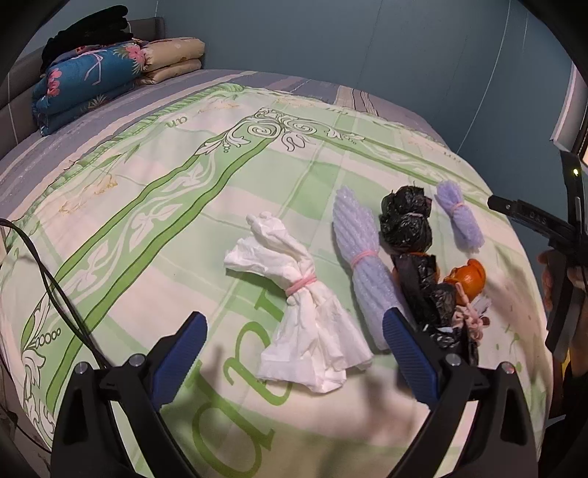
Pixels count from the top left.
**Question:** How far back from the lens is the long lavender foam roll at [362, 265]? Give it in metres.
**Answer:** around 0.174 metres

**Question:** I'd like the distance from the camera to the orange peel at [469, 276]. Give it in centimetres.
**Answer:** around 18.8 centimetres

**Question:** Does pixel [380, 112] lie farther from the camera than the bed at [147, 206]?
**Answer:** yep

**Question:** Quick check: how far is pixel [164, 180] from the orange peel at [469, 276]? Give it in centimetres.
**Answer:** around 38.5 centimetres

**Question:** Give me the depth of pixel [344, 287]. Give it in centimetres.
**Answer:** around 19.4 centimetres

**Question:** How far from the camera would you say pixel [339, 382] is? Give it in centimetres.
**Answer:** around 12.8 centimetres

